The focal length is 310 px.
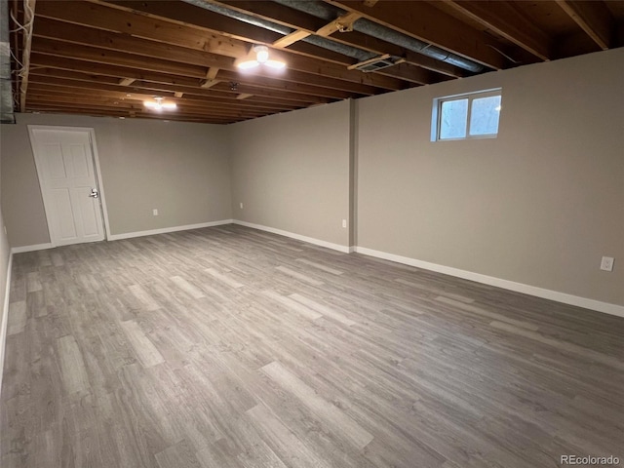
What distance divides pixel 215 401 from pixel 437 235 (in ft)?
10.4

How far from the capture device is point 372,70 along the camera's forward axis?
297cm

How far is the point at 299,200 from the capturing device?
561 cm

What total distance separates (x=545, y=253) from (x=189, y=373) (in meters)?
3.44

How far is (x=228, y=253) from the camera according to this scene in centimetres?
497

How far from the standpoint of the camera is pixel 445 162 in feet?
12.2

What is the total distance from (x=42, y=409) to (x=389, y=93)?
4.55 metres

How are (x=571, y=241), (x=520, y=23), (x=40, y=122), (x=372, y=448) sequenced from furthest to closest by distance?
(x=40, y=122), (x=571, y=241), (x=520, y=23), (x=372, y=448)

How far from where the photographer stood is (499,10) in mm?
2021

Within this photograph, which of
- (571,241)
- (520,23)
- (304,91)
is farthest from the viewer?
(304,91)

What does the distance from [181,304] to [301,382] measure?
5.72 feet

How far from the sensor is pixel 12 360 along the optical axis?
224 cm

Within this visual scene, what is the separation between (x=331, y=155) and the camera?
487 cm

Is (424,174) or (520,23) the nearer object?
(520,23)

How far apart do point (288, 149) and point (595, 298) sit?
4694 millimetres

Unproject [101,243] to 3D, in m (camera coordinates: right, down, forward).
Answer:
(-3.98, 0.18, 5.80)

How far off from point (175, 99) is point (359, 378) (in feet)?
14.2

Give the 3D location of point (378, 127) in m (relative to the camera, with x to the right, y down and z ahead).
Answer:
(0.94, -1.50, 4.30)

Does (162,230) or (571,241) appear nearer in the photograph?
(571,241)

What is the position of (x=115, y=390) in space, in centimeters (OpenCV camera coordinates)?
(-124, 99, 193)

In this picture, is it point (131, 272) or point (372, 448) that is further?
point (131, 272)

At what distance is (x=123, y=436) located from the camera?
1.59 m

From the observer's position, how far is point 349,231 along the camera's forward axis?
4867 mm
